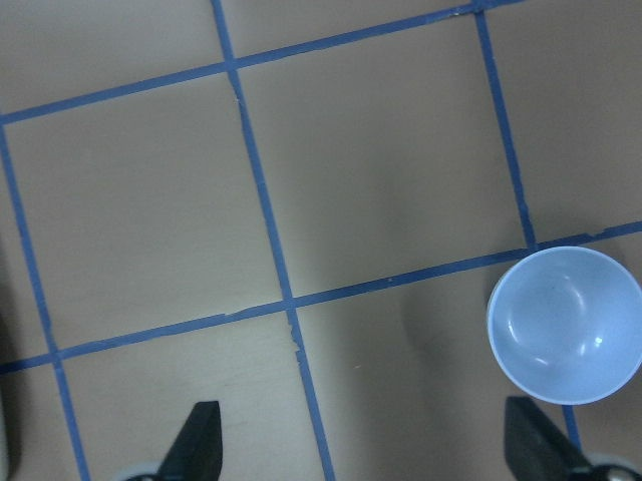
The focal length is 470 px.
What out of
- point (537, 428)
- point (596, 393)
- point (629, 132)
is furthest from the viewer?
point (629, 132)

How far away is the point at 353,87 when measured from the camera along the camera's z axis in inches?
17.69

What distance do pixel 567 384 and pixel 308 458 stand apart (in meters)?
0.252

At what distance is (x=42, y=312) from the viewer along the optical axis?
0.461 metres

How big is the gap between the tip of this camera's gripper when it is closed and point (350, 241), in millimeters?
298

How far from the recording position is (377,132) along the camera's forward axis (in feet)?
1.475

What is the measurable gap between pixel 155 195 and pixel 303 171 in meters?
0.147

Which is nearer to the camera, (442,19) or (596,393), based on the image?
(596,393)

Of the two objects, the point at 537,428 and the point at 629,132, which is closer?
the point at 537,428

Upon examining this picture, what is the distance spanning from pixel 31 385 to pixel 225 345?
0.199m

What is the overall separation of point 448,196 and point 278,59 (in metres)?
0.212

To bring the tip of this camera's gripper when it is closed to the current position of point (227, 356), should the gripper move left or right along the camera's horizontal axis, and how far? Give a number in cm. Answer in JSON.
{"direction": "left", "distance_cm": 10.7}

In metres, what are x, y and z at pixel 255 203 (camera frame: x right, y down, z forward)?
(-0.067, -0.038, 0.454)

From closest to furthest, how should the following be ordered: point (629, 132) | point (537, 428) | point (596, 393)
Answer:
point (537, 428) < point (596, 393) < point (629, 132)

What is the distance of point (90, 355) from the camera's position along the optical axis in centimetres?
46.0

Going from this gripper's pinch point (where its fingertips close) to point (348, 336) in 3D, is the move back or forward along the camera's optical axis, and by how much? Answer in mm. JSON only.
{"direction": "forward", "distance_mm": 293}

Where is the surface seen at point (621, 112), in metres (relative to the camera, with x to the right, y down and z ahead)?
(0.284, -0.124, 0.443)

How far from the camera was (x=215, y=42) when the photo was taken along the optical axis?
452mm

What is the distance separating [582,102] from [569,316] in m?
0.205

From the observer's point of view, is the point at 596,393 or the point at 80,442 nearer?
the point at 596,393

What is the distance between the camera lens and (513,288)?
43.6 cm

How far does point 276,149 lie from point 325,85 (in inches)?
3.07

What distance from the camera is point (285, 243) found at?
17.86 inches

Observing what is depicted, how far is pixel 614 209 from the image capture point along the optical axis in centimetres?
44.6

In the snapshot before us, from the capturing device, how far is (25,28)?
18.00 inches

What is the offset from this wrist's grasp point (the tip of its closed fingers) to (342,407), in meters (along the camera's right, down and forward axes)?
(0.006, 0.104, 0.294)

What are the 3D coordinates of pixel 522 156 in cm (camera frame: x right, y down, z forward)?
(19.0, -8.2, 44.6)
